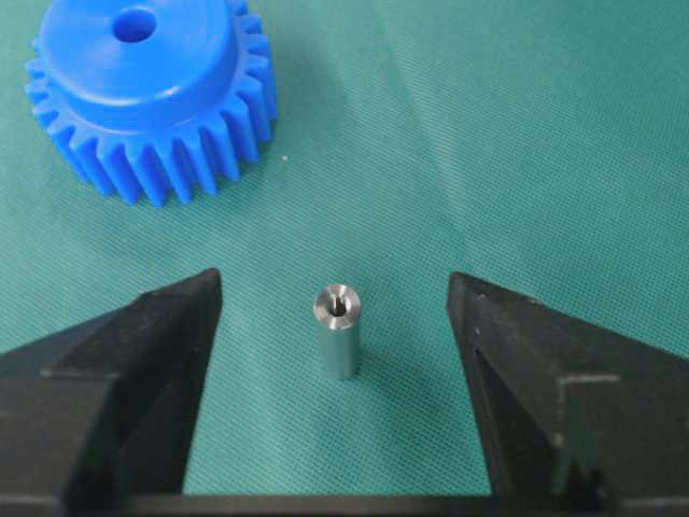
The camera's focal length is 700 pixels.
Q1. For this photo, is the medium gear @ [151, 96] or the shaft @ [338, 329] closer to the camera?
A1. The shaft

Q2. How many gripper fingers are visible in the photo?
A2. Two gripper fingers

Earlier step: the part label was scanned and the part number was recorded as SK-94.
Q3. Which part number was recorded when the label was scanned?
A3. SK-94

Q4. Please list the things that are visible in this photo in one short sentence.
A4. The photo shows a blue toothed gear, a small grey metallic cylinder, a green textured surface and two black gripper fingers.

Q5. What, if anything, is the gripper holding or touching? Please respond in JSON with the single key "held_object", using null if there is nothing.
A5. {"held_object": null}

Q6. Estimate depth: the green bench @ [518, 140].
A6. 24.6 cm

